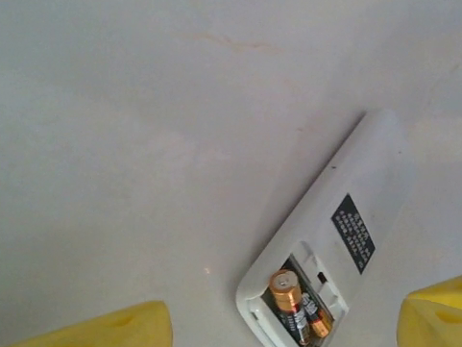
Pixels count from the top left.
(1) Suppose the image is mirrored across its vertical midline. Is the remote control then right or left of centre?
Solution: Left.
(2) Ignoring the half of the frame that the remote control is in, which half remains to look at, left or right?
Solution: Left.
